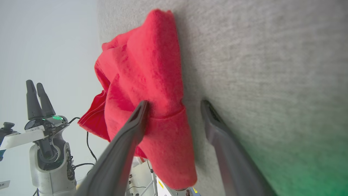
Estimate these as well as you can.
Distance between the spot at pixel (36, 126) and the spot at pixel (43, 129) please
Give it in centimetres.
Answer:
It's about 1.3 cm.
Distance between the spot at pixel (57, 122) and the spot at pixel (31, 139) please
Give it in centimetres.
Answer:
It's about 5.2 cm.
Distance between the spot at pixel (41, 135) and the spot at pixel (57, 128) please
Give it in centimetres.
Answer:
It's about 3.0 cm.
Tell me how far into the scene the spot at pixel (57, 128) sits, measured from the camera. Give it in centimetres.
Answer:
I'd say 26.6 cm.
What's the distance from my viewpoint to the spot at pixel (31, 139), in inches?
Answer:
9.0 in or so.
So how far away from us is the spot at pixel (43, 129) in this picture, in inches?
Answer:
9.5 in from the camera.
